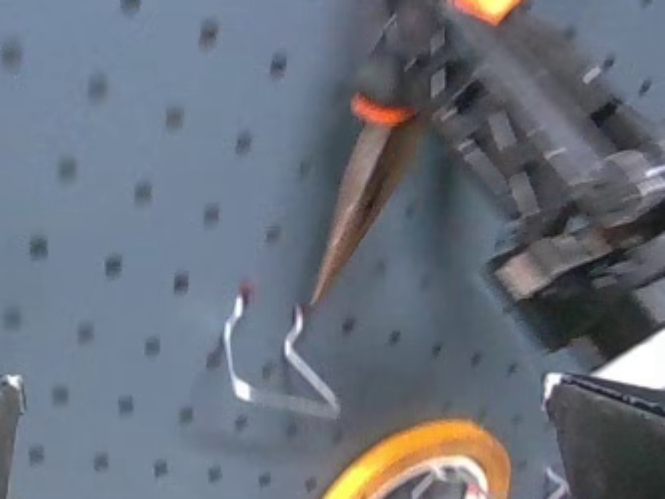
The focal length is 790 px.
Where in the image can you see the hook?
(243, 389)

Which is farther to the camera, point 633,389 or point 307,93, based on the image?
point 307,93

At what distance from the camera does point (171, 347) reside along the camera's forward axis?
0.853ft

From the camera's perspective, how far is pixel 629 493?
91 mm

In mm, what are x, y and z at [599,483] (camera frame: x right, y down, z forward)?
(32, 29, 98)

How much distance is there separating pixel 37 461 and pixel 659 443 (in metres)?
0.219

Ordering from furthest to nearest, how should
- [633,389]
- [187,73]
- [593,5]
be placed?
1. [593,5]
2. [187,73]
3. [633,389]

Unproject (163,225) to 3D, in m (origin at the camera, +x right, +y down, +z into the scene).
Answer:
(-0.052, -0.007, 0.241)

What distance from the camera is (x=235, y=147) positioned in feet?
0.798

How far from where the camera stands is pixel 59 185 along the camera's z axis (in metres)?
0.219

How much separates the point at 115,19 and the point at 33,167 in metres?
0.046

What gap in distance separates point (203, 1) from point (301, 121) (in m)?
0.048

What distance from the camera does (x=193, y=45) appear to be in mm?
225

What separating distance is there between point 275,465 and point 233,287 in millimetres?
84

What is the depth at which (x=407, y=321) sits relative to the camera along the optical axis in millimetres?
305

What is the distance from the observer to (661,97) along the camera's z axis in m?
0.329

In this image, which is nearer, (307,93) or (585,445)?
(585,445)

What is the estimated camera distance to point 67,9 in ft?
0.670
